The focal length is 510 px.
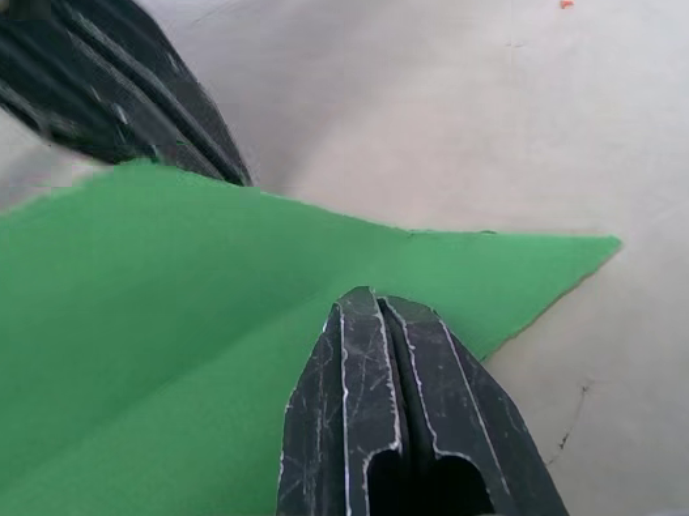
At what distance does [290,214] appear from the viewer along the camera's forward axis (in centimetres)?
11.9

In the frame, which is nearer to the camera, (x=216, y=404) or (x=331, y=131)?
(x=216, y=404)

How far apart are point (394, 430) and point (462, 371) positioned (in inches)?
0.57

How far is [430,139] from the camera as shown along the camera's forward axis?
0.141 m

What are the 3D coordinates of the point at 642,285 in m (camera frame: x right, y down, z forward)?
(0.065, 0.006, 0.111)

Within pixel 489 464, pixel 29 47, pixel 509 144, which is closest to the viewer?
pixel 489 464

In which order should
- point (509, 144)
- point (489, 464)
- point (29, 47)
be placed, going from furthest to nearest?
point (509, 144)
point (29, 47)
point (489, 464)

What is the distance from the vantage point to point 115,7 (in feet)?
0.346

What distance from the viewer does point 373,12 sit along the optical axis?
0.176m

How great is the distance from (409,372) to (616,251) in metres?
0.074

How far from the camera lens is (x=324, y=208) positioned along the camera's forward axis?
13.0cm

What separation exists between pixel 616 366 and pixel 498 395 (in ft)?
0.165

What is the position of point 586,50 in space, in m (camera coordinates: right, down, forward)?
(0.073, -0.063, 0.151)

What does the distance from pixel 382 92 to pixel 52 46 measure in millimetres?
89

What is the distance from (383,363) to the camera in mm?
69

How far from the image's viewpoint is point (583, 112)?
5.47 inches

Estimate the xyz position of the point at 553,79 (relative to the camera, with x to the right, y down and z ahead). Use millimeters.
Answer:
(61, -52, 147)

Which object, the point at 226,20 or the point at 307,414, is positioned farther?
the point at 226,20

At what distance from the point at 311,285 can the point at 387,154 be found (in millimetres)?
49

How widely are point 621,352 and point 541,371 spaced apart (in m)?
0.017

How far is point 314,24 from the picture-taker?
17.8cm

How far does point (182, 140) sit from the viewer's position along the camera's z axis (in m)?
0.114

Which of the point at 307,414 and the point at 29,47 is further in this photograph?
the point at 29,47
